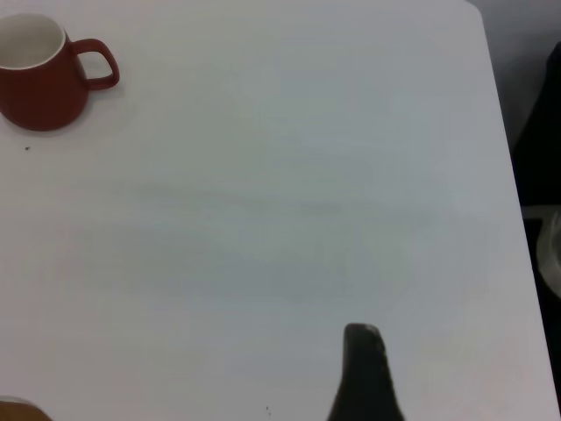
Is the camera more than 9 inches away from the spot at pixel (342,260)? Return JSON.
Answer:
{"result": true}
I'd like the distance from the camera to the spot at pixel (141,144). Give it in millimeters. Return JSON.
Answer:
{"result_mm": 561}
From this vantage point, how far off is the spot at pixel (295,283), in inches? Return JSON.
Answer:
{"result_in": 19.4}
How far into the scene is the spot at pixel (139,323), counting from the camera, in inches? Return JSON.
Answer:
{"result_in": 18.3}
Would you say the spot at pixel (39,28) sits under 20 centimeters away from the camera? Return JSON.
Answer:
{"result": false}
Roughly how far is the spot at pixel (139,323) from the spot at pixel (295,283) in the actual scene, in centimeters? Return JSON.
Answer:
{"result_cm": 14.3}
